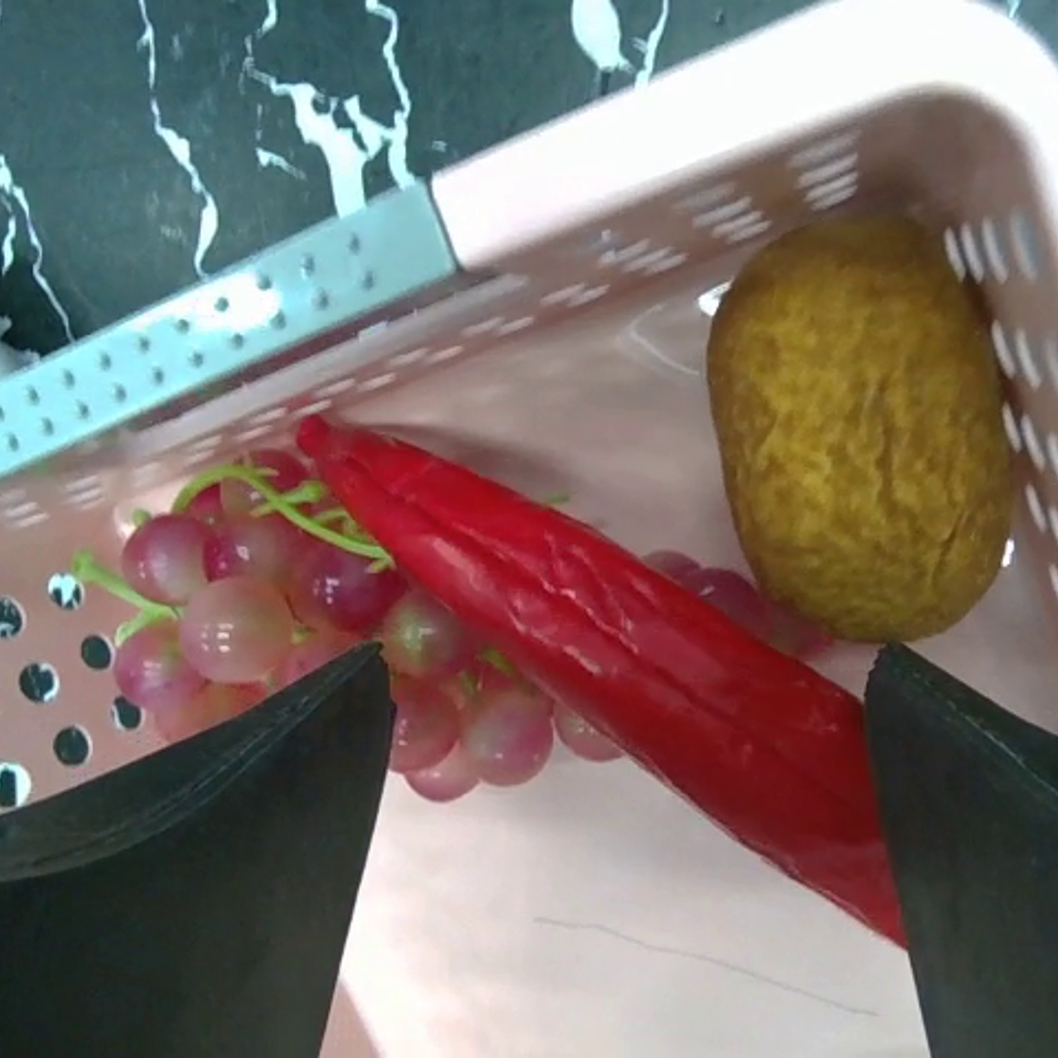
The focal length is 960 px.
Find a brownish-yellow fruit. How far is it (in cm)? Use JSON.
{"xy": [854, 380], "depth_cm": 12.8}
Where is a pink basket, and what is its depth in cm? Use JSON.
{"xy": [587, 946], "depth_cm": 22.8}
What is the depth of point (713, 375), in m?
0.144
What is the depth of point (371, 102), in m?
0.187
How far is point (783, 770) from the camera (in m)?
0.139
